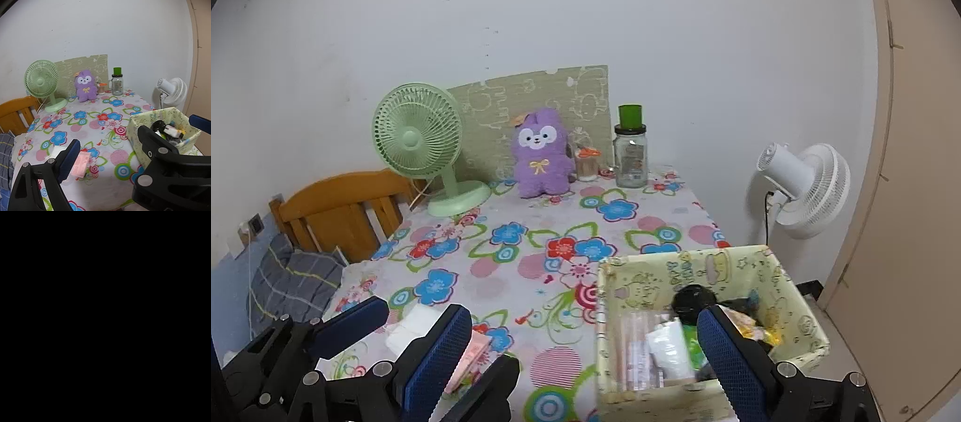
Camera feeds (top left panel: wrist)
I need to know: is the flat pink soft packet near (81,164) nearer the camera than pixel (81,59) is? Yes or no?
Yes
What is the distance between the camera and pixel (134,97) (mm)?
626 millimetres
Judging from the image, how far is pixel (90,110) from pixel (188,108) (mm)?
1248 millimetres
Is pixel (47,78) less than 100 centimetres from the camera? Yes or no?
Yes
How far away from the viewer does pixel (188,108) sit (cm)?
98.0 centimetres
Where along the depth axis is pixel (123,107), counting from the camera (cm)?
52.7 centimetres
